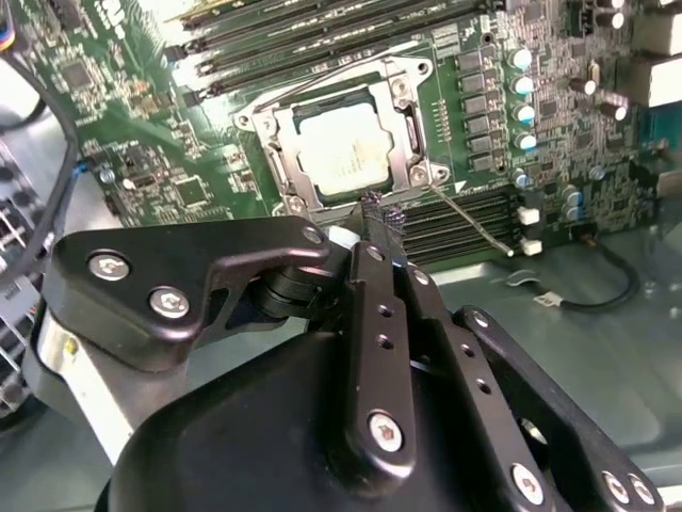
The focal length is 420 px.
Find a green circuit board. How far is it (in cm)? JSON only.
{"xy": [157, 80], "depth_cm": 21.2}
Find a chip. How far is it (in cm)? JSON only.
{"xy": [77, 77], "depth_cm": 21.2}
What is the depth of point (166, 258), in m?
0.080
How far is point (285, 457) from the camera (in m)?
0.060
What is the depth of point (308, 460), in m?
0.061
